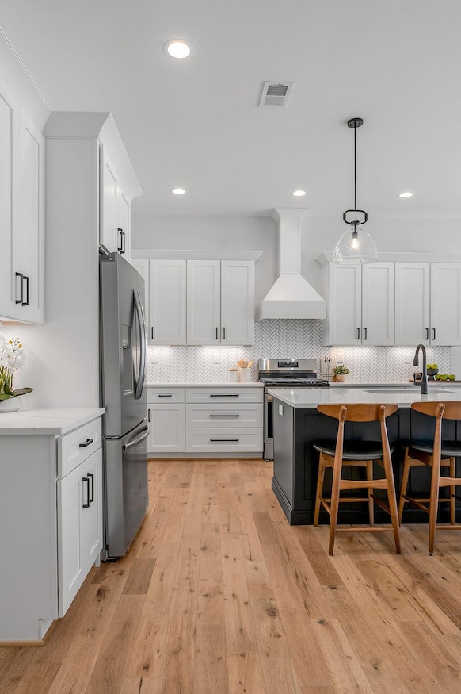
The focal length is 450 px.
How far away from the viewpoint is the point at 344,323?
18.4 ft

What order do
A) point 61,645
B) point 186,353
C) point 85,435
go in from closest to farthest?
point 61,645 → point 85,435 → point 186,353

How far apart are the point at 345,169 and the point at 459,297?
244 cm

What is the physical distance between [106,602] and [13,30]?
121 inches

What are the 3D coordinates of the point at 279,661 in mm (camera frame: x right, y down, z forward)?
(190, 1225, 1731)

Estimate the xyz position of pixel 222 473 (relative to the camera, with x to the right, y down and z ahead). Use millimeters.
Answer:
(-87, 1310, 4612)

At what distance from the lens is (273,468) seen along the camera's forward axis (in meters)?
4.37

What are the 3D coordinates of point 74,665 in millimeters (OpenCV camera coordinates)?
(-603, 1230, 1708)

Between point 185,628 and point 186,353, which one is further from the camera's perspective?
point 186,353

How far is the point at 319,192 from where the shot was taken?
199 inches

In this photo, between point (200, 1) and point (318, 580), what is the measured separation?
3038 millimetres

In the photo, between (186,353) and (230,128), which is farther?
(186,353)

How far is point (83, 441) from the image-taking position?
2224 mm

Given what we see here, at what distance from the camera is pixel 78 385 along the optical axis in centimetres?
256

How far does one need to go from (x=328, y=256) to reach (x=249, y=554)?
12.7 feet

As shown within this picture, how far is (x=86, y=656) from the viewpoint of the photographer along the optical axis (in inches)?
69.2

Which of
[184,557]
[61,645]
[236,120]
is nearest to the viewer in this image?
[61,645]

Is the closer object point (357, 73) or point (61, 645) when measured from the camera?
point (61, 645)

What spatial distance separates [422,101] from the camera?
3254 millimetres

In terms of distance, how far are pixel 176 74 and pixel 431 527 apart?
3252 mm

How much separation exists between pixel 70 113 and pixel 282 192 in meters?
2.92

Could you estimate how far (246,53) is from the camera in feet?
8.88

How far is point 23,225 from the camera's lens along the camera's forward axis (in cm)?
229
